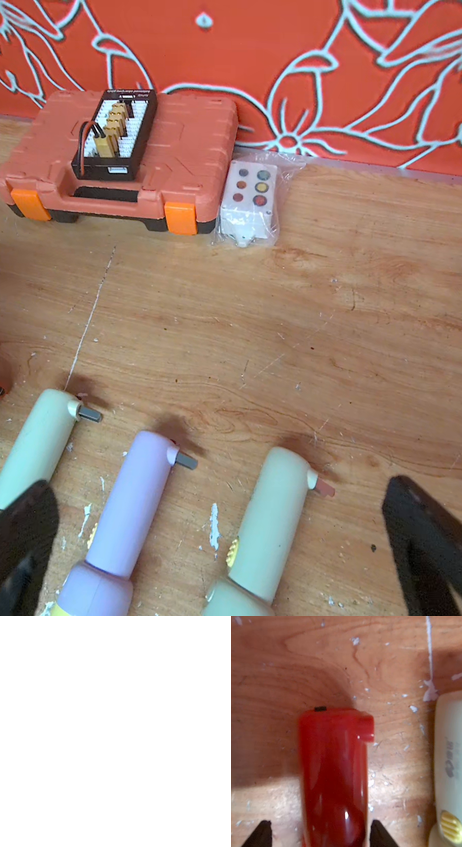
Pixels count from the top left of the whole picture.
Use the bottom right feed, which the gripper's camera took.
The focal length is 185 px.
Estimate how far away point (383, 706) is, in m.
0.12
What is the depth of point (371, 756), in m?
0.12
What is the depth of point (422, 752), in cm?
12.7
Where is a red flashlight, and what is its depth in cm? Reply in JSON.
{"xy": [333, 782], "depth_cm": 8.4}
